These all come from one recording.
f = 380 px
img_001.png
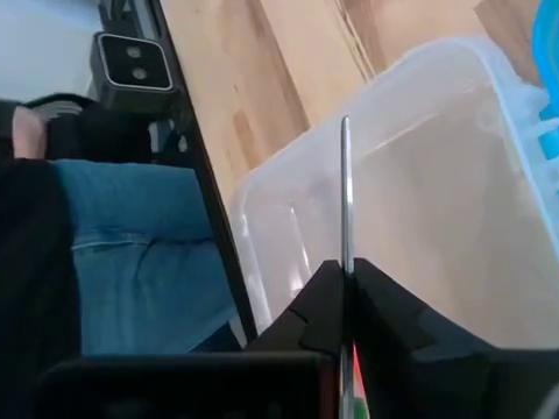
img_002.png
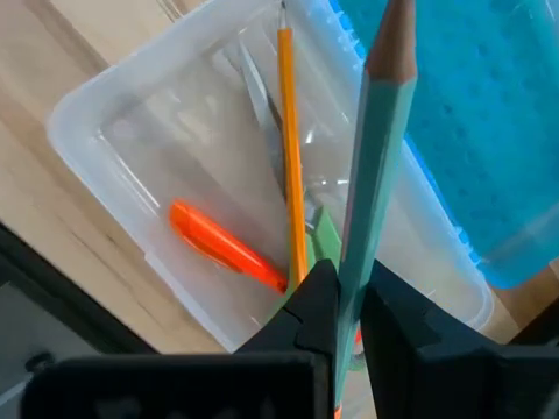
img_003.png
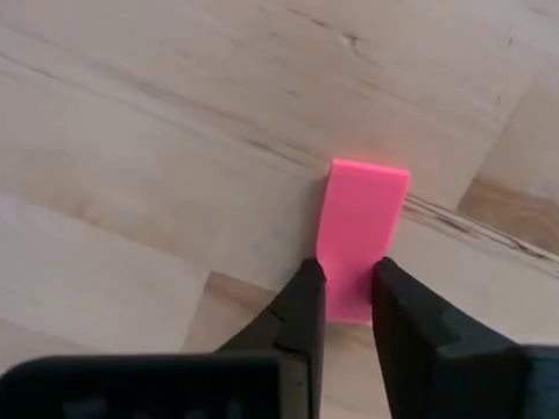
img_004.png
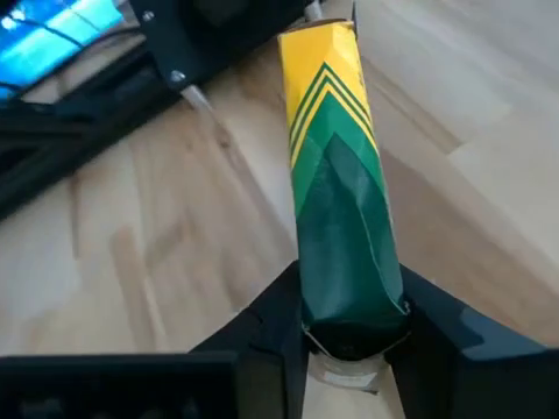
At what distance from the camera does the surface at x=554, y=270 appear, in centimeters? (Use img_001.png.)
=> 11.0
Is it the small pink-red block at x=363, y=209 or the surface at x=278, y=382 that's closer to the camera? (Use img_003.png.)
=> surface at x=278, y=382
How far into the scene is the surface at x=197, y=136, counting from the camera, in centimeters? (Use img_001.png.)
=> 27.8
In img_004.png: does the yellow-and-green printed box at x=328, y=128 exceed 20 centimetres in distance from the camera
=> No
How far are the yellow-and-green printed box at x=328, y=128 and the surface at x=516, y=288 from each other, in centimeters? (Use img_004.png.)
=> 10.9
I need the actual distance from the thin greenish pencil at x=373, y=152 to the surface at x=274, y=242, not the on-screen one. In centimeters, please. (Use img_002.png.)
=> 16.2
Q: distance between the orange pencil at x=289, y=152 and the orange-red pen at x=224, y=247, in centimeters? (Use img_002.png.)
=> 6.3
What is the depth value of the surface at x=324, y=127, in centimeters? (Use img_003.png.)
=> 9.2
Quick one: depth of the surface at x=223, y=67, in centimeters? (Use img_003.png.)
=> 8.9
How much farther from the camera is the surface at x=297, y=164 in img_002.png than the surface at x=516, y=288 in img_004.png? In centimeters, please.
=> 6.0
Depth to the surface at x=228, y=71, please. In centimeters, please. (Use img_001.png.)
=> 24.2
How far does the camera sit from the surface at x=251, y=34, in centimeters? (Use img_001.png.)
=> 22.1
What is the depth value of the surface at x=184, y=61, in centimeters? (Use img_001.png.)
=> 28.4
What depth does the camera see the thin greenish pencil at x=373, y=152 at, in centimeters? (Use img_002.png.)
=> 6.3
